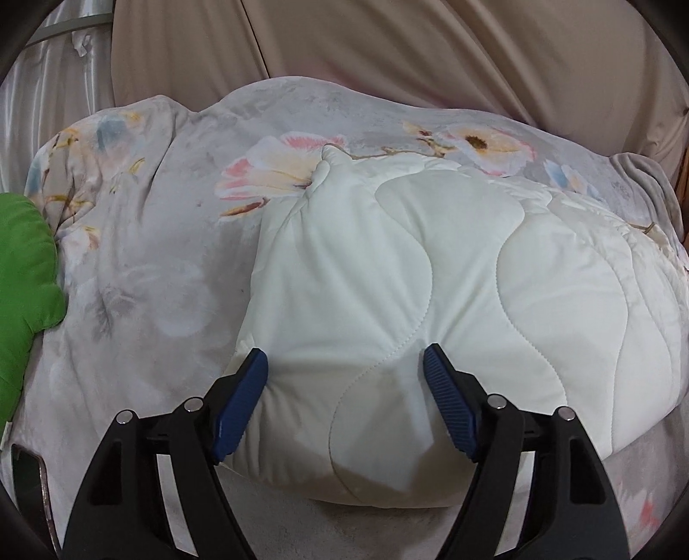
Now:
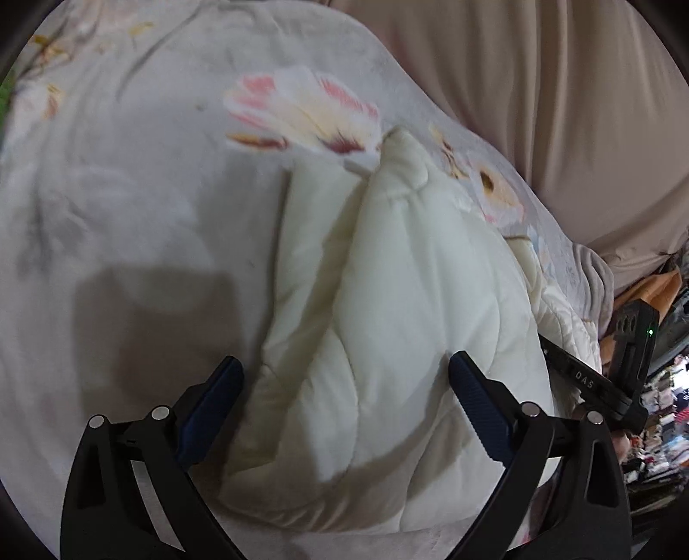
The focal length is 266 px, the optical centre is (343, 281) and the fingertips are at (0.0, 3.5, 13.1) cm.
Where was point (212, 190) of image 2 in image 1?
[212, 254]
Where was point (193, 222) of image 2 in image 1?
[201, 277]
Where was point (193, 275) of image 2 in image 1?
[202, 309]
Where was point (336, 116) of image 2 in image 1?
[305, 161]
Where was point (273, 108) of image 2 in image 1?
[253, 180]
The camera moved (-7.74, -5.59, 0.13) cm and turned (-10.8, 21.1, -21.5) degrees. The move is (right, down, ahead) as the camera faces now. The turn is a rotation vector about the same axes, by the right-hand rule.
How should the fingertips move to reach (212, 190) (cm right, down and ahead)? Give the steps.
In image 1: (212, 254)
Lens distortion: large, but it mostly cancels out here
Without the rotation = (212, 254) rotated by (10.8, -21.1, 21.5) degrees = (82, 96)
Disparity in x = 82 - 212 = -130 px
Pixels from centre = 82 - 343 = -261 px
Depth = (focal length * move right - pixels from centre * move ahead) / disparity = (266 * (-7.74) - (-261) * 0.13) / (-130) = (-2058.84 - (-33.93)) / (-130) = -2024.91 / (-130) = 15.6 cm
Right of the camera ~ -8.9 cm
Down from the camera ~ -6.1 cm
Offset = (right, down, depth) - fingertips = (-8.9, -6.1, 15.6) - (0.0, 3.5, 13.1) = (-8.9, -9.6, 2.5) cm
Between the fingers? no
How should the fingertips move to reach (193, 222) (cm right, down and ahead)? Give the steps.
In image 1: (201, 277)
Lens distortion: large, but it mostly cancels out here
Without the rotation = (201, 277) rotated by (10.8, -21.1, 21.5) degrees = (54, 119)
Disparity in x = 54 - 193 = -139 px
Pixels from centre = 54 - 343 = -289 px
Depth = (focal length * move right - pixels from centre * move ahead) / disparity = (266 * (-7.74) - (-289) * 0.13) / (-139) = (-2058.84 - (-37.57)) / (-139) = -2021.27 / (-139) = 14.5 cm
Right of the camera ~ -9.4 cm
Down from the camera ~ -3.7 cm
Offset = (right, down, depth) - fingertips = (-9.4, -3.7, 14.5) - (0.0, 3.5, 13.1) = (-9.4, -7.2, 1.4) cm
Between the fingers? no
